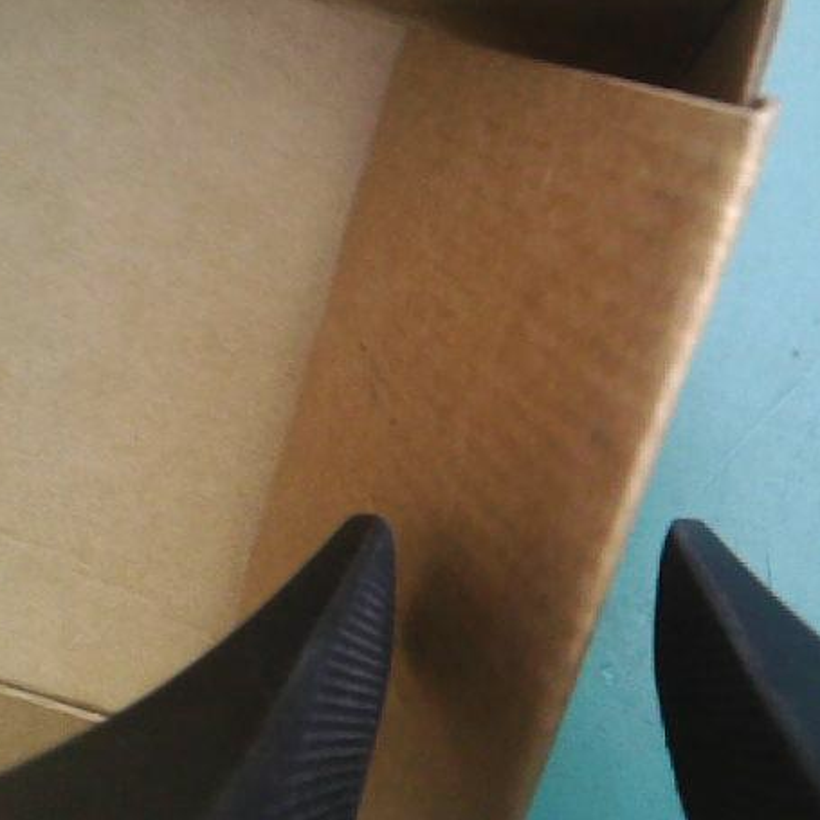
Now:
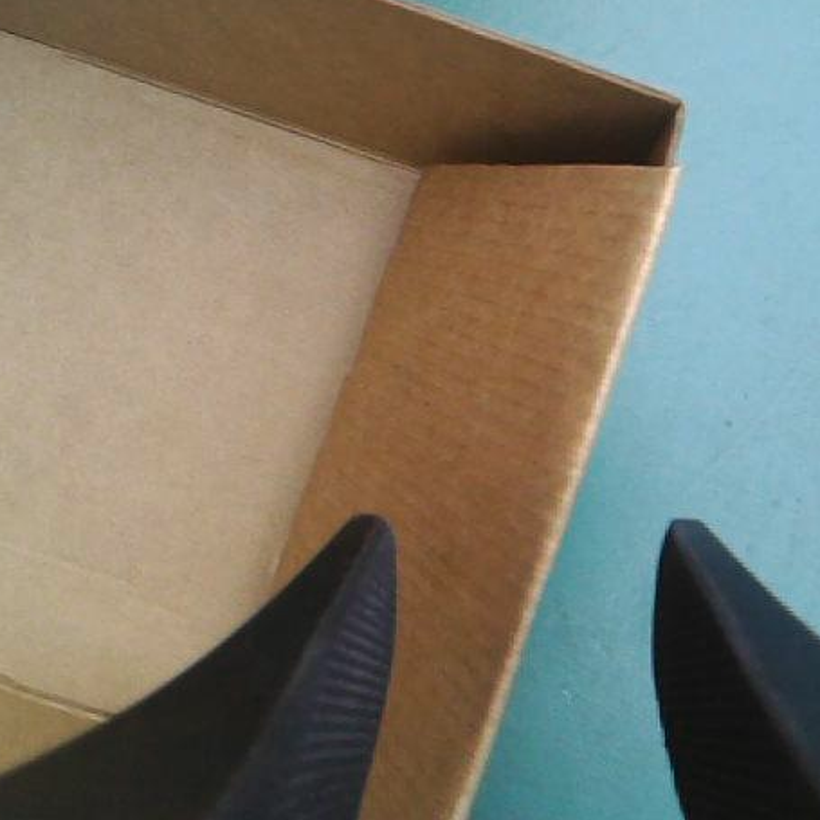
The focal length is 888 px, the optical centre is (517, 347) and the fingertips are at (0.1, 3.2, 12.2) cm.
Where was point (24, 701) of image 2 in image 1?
out of view
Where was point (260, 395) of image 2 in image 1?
[206, 338]
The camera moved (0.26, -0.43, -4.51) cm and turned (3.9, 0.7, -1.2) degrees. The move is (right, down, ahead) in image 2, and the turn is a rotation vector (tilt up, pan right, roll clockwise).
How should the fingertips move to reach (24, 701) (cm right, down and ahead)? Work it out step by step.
Same point in image 1: out of view, so can't triangulate
Estimated depth ≈ 24.4 cm
Right of the camera ≈ -13.4 cm
Down from the camera ≈ 9.6 cm
Offset = (right, down, depth) - fingertips = (-13.4, 9.6, 24.4) - (0.1, 3.2, 12.2) = (-13.5, 6.4, 12.2) cm
Would closing now pinch that exact spot? no
